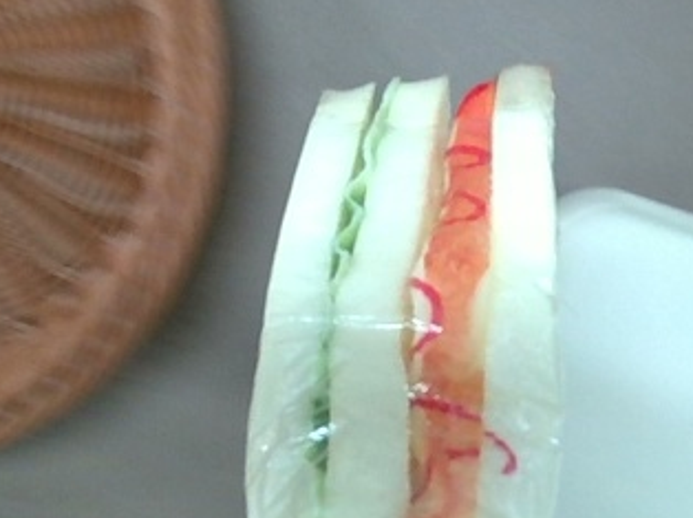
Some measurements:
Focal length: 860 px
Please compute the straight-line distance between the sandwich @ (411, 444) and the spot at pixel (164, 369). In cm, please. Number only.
26.8
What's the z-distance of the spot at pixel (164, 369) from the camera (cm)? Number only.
38.1
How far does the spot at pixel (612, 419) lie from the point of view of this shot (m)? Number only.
0.356
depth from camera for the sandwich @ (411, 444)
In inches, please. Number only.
5.1
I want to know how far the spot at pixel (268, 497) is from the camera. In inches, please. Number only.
5.1
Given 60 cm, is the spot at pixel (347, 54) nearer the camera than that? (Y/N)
Y
